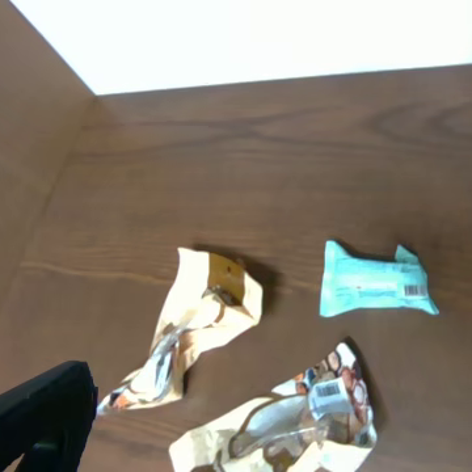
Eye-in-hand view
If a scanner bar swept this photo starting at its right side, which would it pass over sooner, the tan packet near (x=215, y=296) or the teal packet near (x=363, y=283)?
the teal packet
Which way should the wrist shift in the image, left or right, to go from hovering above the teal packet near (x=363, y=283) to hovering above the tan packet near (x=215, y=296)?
left
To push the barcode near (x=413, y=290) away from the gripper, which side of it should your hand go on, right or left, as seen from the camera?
left
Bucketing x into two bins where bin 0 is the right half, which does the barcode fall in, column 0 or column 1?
column 0
